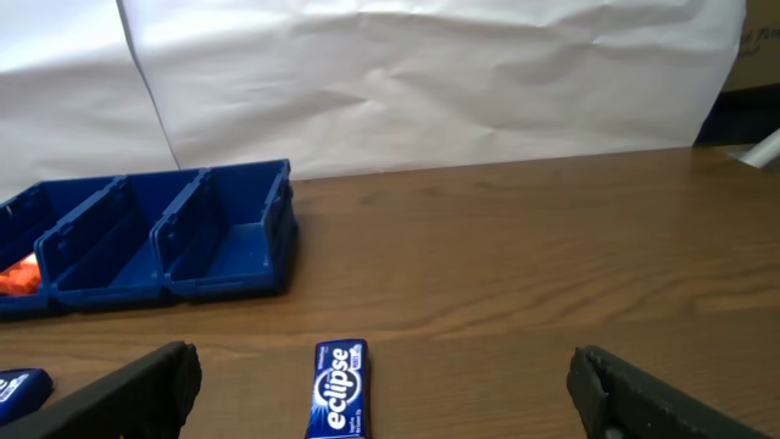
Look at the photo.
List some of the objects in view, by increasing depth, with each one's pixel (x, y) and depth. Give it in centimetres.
1. blue eclipse mint tin: [340, 396]; 25.4 cm
2. orange plastic package: [22, 278]; 36.6 cm
3. blue plastic bin: [101, 253]; 40.5 cm
4. blue plastic bin: [26, 216]; 42.8 cm
5. blue plastic bin: [232, 231]; 48.5 cm

